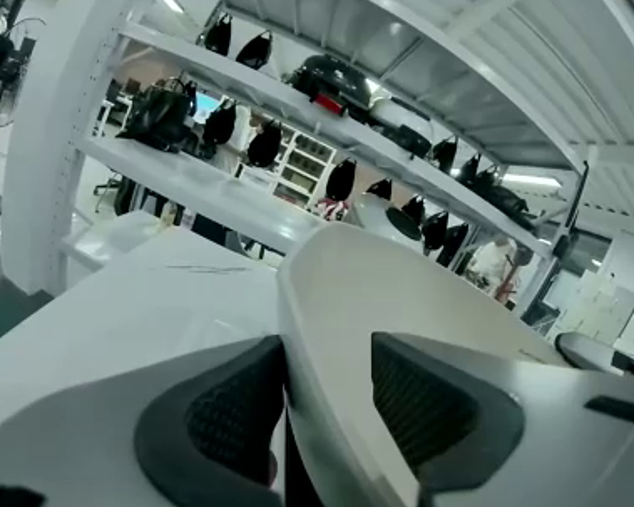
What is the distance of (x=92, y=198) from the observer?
206.2 centimetres

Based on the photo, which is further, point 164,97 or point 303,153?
point 303,153

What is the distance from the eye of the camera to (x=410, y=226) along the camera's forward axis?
0.97m

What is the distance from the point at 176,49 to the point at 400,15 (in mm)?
719

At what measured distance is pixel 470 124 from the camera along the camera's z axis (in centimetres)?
111.1

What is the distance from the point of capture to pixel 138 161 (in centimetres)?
72.4

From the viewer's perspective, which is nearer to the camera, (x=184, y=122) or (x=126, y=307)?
(x=126, y=307)

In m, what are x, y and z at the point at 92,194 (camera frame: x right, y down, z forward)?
(-2.360, -0.537, 2.108)

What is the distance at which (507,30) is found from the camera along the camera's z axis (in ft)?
3.80

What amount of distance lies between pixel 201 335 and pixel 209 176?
93.6 centimetres

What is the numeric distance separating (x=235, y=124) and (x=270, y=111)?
0.27 metres

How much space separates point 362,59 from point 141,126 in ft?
3.71

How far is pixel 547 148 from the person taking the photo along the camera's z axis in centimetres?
83.8

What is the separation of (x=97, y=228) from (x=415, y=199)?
1.69 metres

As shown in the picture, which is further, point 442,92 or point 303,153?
point 303,153

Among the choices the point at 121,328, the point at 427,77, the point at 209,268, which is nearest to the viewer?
the point at 121,328

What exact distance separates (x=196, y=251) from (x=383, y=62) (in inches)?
45.70

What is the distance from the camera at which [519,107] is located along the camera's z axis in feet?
2.23

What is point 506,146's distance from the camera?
110.2cm

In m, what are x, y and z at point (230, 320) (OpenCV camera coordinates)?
(-0.122, 0.096, 0.348)

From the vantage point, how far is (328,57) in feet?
2.31

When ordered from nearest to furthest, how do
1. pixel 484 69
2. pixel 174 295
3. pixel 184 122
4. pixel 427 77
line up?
pixel 174 295 < pixel 484 69 < pixel 427 77 < pixel 184 122

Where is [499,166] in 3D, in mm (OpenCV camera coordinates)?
(1179, -531, 1345)
